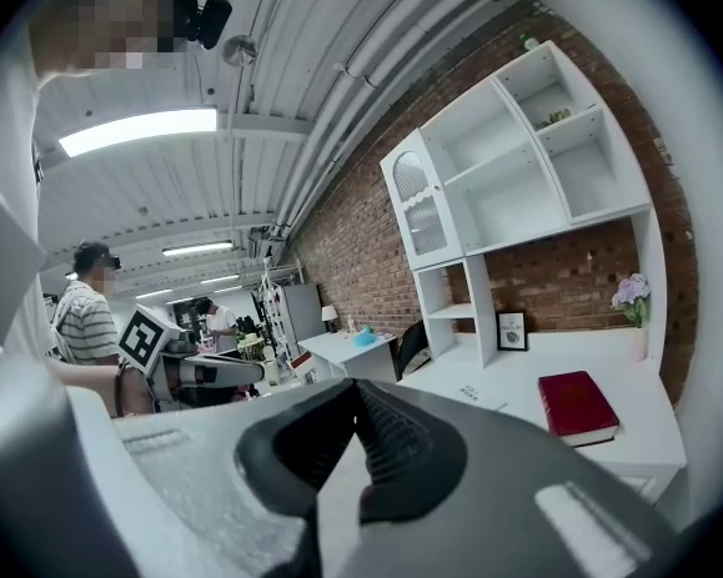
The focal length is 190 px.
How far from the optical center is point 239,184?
201.4 cm

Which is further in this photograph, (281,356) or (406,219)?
(281,356)

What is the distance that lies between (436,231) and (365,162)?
115.4cm

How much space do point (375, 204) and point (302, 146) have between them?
3.841 feet

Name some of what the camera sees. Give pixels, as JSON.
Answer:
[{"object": "red book", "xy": [577, 407]}]

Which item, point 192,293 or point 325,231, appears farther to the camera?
point 192,293

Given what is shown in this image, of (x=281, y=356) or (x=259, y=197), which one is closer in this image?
(x=259, y=197)

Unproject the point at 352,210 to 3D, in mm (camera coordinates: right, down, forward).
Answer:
(-83, -780, 1796)

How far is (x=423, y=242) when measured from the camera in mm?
879

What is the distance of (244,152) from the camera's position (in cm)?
156.1

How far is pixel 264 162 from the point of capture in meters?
1.821

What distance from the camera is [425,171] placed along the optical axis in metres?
0.771

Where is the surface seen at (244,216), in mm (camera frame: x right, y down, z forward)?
(-1957, -1220, 2746)

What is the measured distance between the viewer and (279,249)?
3.845 metres

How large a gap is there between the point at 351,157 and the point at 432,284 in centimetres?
148.7

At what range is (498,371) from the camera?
66.6cm

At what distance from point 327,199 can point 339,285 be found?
106.4cm

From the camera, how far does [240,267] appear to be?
153.72 inches
